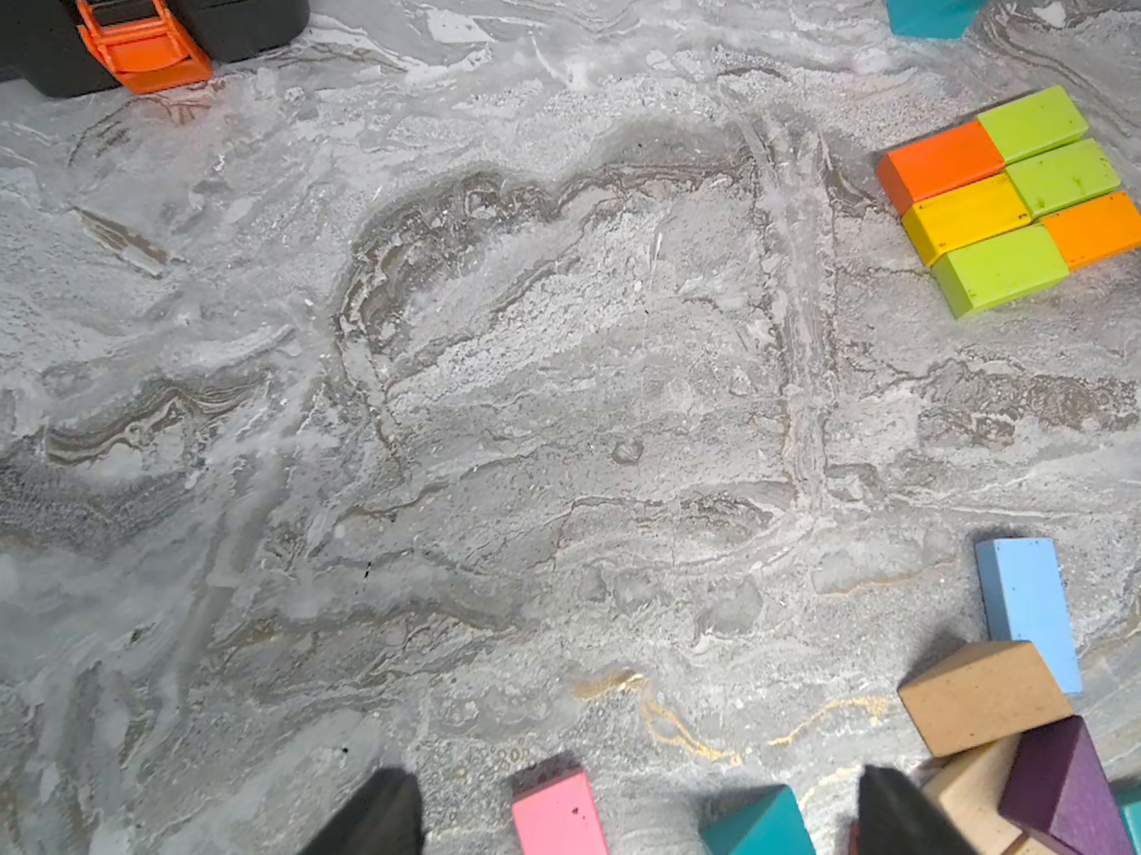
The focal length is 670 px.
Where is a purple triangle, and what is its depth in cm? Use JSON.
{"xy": [1056, 801], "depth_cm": 23.6}
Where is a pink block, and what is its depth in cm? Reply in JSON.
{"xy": [560, 833], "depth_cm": 24.2}
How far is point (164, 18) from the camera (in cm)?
28.6
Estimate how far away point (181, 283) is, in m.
0.297
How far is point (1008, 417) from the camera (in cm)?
32.4
